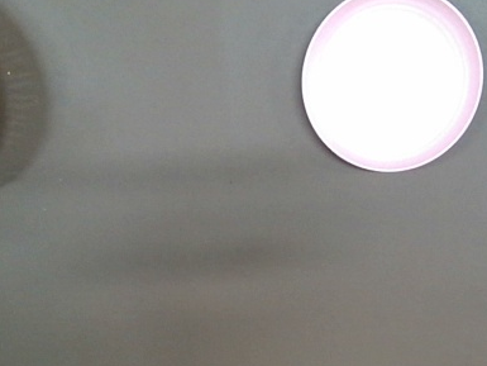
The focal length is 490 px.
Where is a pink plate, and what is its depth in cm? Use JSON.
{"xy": [392, 77], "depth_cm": 54.5}
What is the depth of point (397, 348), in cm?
64.7
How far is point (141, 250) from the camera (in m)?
0.626
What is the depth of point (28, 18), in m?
0.555
